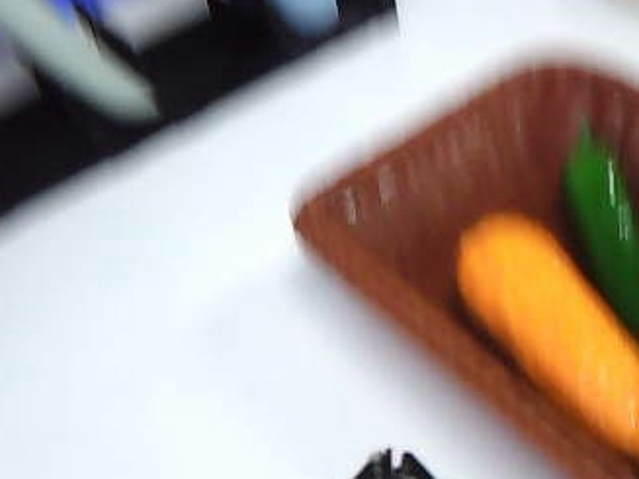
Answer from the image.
Question: Can you tell how far pixel (608, 194) is from the camera? No need to be exact.
Answer: 420 mm, roughly.

Question: what depth is pixel (309, 335) at
No need to be exact.
Answer: Maybe 463 mm.

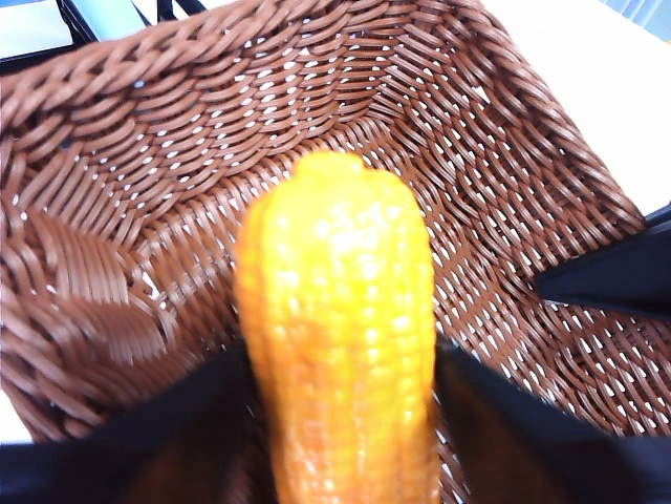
Question: Can you tell how far pixel (18, 285) is from the camera? No need to be exact.
Answer: 160 mm, roughly.

Question: what depth is pixel (554, 184) at
No need to be exact.
Answer: Maybe 223 mm.

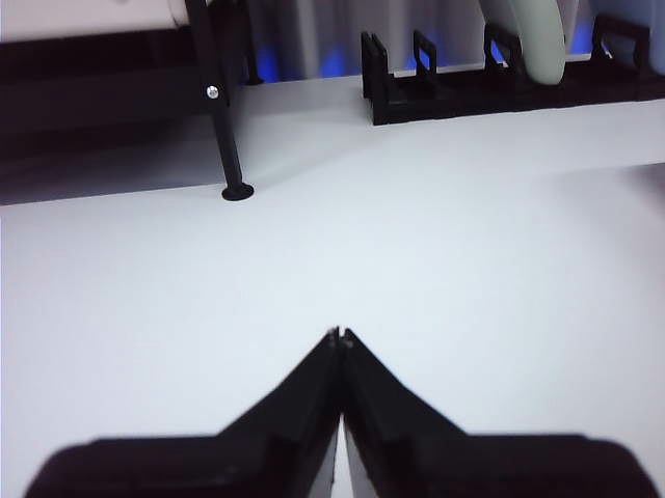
Question: Can you tell how far pixel (587, 416) is from the camera? No need to be exact.
Answer: 221 mm, roughly.

Question: what depth is pixel (538, 396) at
No need to be exact.
Answer: Maybe 231 mm.

